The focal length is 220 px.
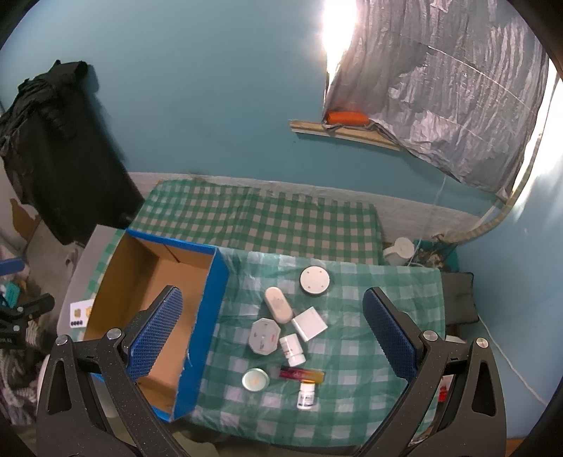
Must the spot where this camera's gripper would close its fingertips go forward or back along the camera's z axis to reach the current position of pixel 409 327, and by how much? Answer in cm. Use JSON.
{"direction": "back", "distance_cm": 6.0}

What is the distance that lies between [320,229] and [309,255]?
13.3 cm

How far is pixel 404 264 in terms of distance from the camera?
970 millimetres

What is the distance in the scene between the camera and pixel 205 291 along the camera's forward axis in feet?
1.03

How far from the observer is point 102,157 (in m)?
0.88

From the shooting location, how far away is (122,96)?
0.67 m

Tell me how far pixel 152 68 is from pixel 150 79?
5.2 cm

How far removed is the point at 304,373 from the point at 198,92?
893 millimetres

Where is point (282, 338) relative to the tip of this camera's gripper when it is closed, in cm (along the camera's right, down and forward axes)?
(1.6, 15.8, 21.4)

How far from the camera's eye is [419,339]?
0.06 metres

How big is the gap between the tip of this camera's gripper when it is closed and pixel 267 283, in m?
0.31

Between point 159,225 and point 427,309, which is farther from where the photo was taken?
point 159,225

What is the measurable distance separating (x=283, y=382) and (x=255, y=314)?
0.475ft

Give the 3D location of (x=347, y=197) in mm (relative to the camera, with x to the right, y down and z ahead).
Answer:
(346, -136, 952)

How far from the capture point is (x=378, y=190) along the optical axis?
0.88 meters

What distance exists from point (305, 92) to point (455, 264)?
1.31 m

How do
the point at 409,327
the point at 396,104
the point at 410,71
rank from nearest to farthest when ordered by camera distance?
the point at 409,327 < the point at 410,71 < the point at 396,104

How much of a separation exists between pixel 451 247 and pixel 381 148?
888 millimetres

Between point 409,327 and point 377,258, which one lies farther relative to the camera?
point 377,258

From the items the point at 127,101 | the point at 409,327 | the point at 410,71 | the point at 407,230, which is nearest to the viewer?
the point at 409,327

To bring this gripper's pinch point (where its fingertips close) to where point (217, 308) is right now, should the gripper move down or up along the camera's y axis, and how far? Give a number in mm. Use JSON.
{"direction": "down", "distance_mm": 118}

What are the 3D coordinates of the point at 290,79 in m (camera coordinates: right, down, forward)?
(0.059, -0.475, 0.579)

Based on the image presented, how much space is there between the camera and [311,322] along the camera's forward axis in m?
0.36

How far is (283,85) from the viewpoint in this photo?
0.60 metres

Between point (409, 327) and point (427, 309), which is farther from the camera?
point (427, 309)

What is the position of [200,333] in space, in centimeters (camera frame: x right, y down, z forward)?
(-11.5, 16.8, 30.2)

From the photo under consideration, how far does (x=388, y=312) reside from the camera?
82 millimetres
